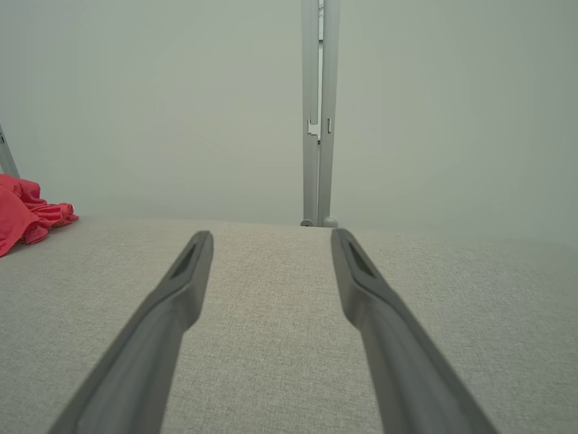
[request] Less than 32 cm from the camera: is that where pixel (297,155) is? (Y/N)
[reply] N
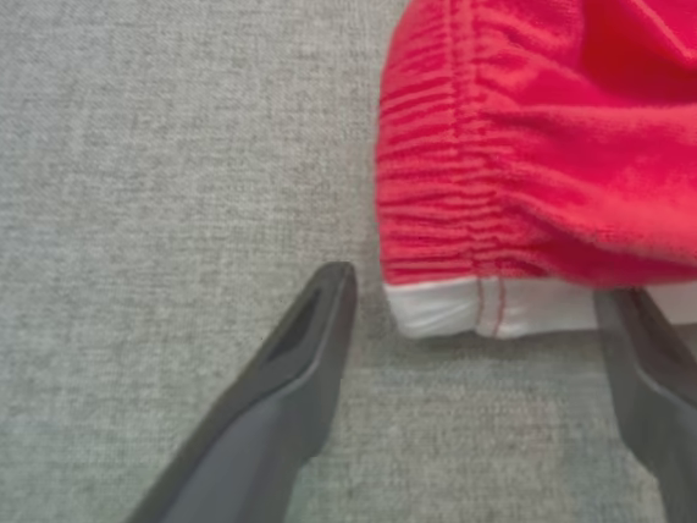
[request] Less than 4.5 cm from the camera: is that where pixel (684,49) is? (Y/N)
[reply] N
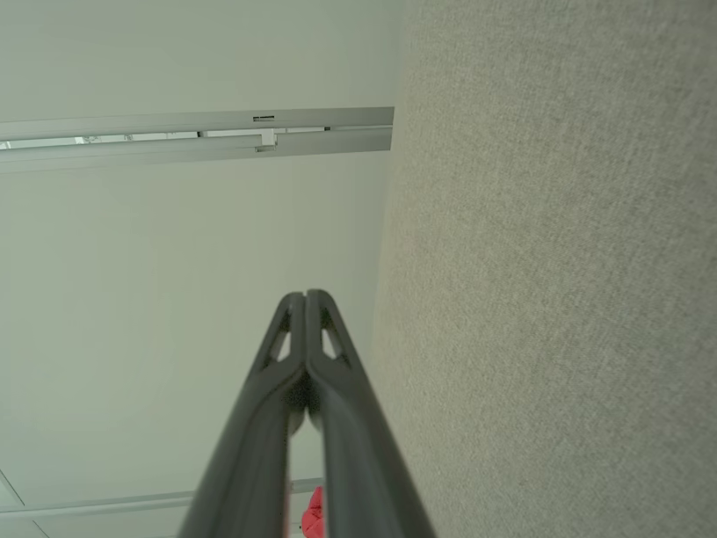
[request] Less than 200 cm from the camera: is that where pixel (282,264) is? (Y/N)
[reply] Y
